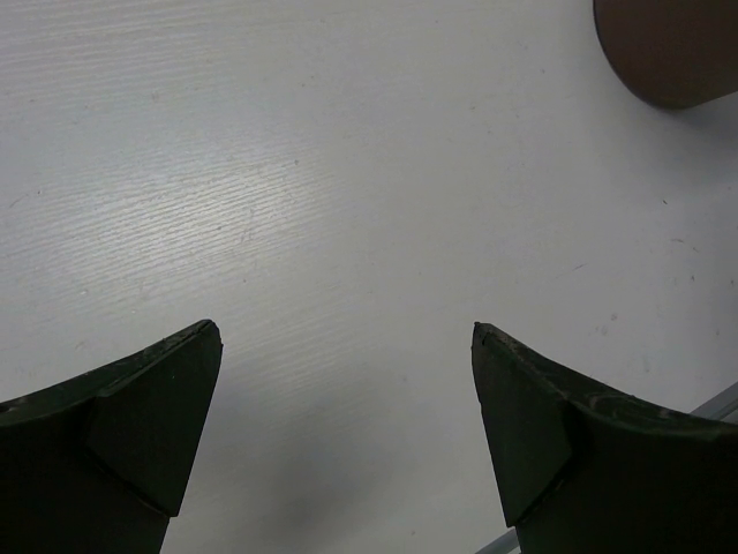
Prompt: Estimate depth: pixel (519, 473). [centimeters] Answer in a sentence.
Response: The depth of pixel (519, 473) is 10.4 centimeters.

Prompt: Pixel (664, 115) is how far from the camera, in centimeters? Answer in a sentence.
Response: Pixel (664, 115) has a depth from the camera of 39.9 centimeters.

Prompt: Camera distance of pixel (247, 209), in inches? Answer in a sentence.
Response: Pixel (247, 209) appears at a camera distance of 10.9 inches.

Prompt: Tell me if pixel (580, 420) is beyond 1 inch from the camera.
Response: Yes

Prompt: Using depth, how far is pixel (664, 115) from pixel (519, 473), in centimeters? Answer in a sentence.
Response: The distance separating pixel (664, 115) and pixel (519, 473) is roughly 42.2 centimeters.

